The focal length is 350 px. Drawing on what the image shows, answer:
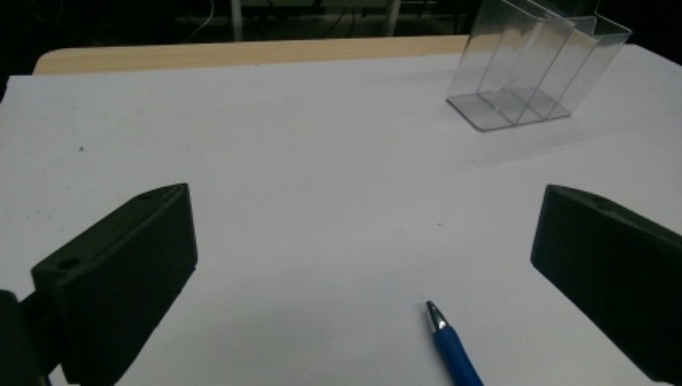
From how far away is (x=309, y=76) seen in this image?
350mm

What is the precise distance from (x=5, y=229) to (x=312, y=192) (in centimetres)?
17.6

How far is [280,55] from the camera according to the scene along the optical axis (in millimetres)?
413

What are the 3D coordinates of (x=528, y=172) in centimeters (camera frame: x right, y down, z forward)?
(15.5, -1.7, 28.8)

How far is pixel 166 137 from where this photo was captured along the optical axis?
0.262 m

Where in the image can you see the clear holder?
(536, 68)

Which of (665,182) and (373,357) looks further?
(665,182)

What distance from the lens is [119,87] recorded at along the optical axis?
0.298 metres

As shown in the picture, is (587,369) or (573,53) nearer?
(587,369)

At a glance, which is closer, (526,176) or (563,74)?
(526,176)

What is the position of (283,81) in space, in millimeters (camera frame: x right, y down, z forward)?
(-55, -109, 338)

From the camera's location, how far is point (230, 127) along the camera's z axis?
0.917 feet

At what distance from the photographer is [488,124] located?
32.9 centimetres

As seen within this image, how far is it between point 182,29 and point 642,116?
164.7cm

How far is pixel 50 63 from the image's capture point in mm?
340

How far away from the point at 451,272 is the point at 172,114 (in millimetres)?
242

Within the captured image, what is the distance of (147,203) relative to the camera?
0.077m

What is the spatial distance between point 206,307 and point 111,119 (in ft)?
0.600
